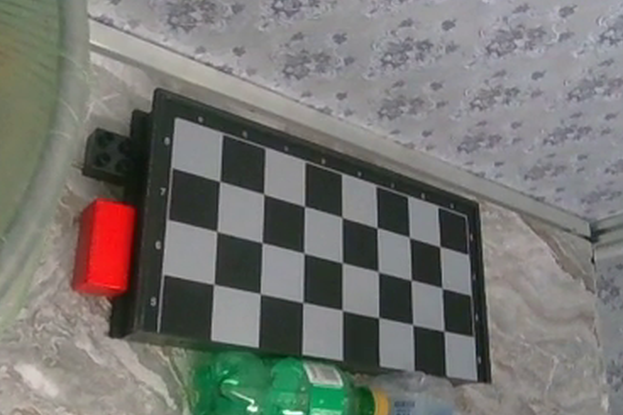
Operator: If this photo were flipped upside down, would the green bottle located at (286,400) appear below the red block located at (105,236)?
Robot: no
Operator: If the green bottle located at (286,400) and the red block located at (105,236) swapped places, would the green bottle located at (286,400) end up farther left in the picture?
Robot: yes
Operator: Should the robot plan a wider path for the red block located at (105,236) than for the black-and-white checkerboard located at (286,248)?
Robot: no
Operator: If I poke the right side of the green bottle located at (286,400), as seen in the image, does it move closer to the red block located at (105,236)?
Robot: yes
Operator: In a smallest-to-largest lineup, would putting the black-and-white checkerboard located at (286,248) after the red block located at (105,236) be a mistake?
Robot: no
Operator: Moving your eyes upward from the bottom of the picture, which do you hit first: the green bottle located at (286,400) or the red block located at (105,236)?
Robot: the green bottle
